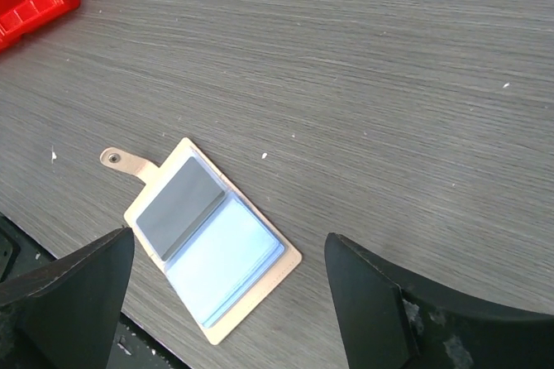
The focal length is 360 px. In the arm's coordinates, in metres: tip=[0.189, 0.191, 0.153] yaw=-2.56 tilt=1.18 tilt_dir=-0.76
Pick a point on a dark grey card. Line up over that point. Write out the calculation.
Dark grey card: pixel (190, 198)
Going straight down, the gripper lands at: (316, 261)
Gap right in the picture ≈ -0.107 m
Gap up in the picture ≈ 0.058 m
Picture right, in the arm's axes = (cos(yaw), sin(yaw)) = (cos(-2.56), sin(-2.56)) = (-0.836, -0.549)
Picture up, in the arm's axes = (-sin(yaw), cos(yaw)) = (0.549, -0.836)
Move = gap right * picture right + gap up * picture up = -0.107 * (-0.836, -0.549) + 0.058 * (0.549, -0.836) = (0.121, 0.010) m
Goal = tip + move = (0.189, 0.191) + (0.121, 0.010) = (0.310, 0.201) m
Length of the move = sqrt(0.121^2 + 0.010^2) = 0.121 m
Lined up already (within 0.02 m)? 0.121 >= 0.02, so no
